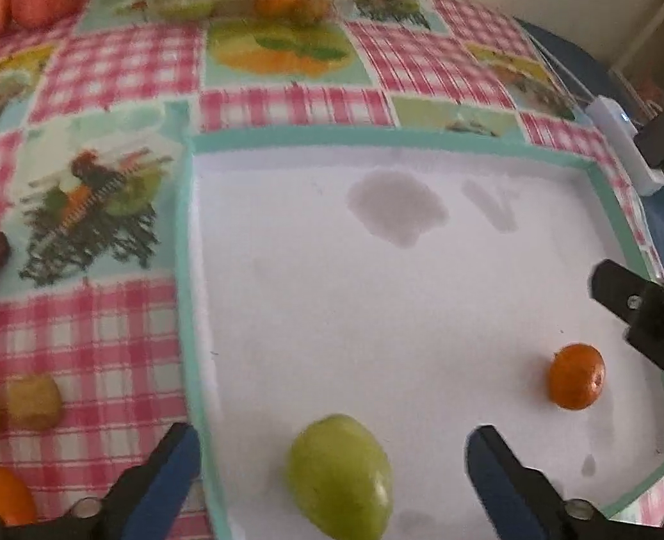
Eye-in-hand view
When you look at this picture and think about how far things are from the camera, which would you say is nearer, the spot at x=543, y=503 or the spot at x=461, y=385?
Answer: the spot at x=543, y=503
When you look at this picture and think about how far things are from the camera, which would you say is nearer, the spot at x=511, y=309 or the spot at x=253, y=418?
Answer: the spot at x=253, y=418
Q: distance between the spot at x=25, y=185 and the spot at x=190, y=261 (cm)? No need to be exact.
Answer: 13 cm
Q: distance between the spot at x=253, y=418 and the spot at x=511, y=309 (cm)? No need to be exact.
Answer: 15 cm
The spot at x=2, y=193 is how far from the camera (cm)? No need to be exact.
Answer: 17 cm
